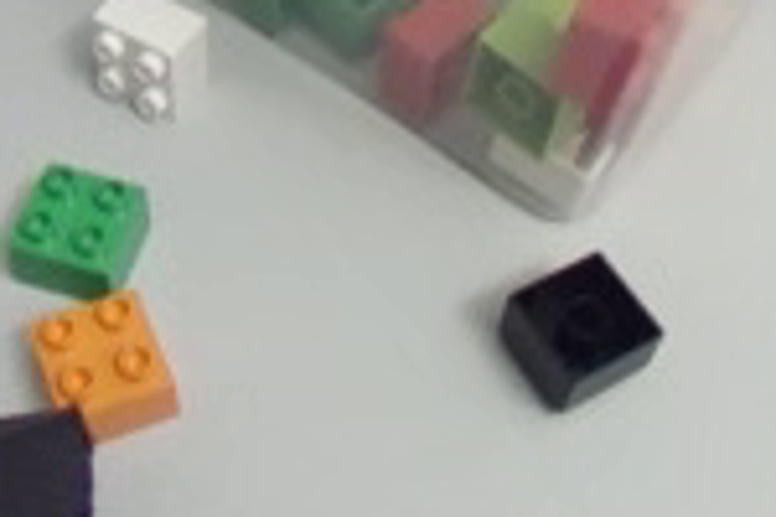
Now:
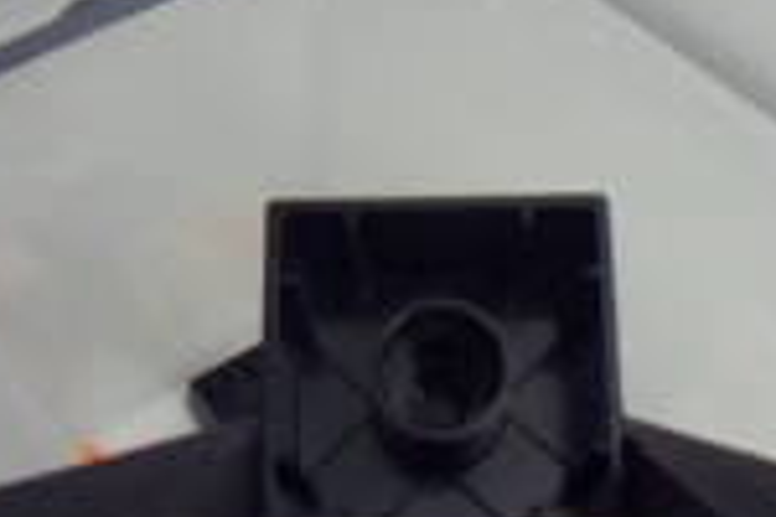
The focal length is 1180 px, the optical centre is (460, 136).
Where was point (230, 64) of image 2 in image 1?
out of view
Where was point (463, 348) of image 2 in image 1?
moved
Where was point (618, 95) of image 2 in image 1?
out of view
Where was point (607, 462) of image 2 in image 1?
on the gripper
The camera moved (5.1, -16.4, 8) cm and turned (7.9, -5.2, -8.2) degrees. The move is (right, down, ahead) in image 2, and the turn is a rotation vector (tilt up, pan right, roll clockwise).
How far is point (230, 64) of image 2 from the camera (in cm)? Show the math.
In image 1: out of view, so can't triangulate
Depth ≈ 35.0 cm
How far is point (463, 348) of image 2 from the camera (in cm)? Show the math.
In image 1: it moved, so can't triangulate
Depth ≈ 10.3 cm
